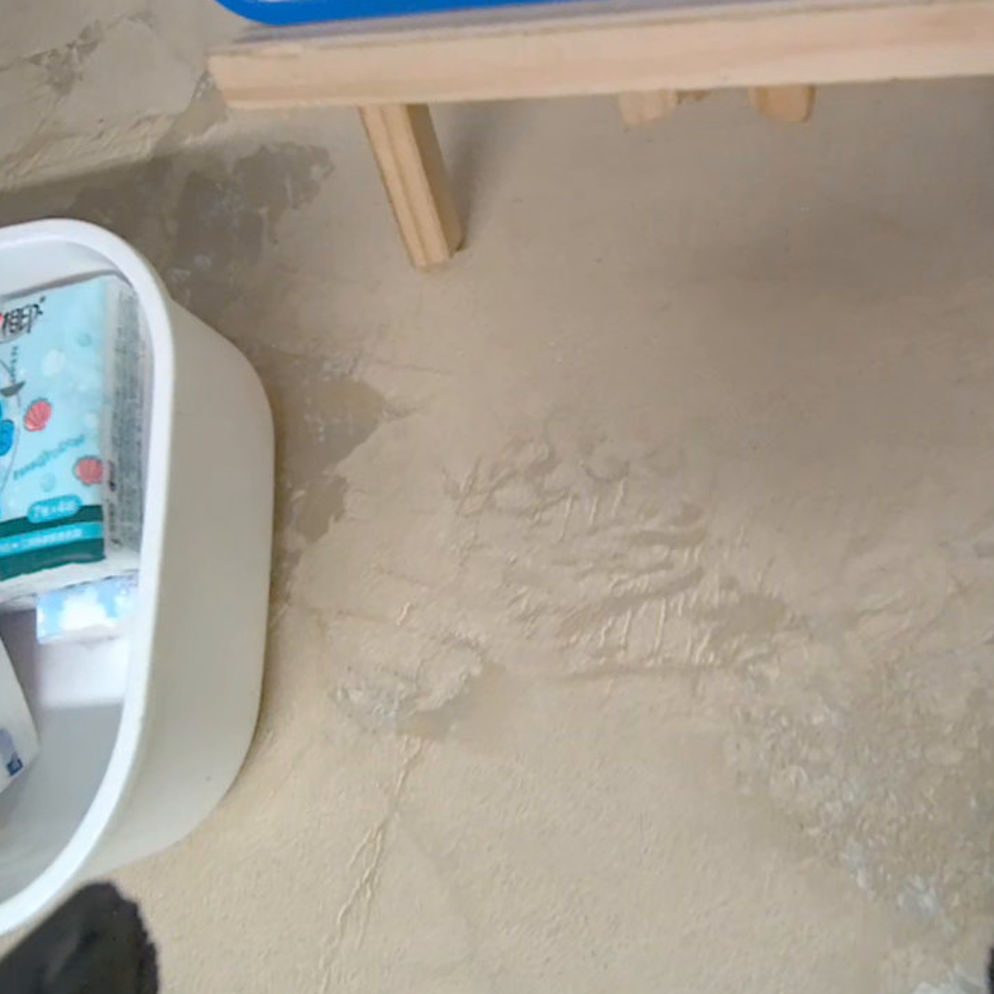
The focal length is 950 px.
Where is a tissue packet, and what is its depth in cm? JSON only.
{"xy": [44, 388], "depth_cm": 25.0}
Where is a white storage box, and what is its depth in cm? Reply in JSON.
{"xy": [148, 705], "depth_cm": 21.3}
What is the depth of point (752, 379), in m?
0.255
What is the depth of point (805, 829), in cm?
22.4
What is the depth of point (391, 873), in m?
0.251
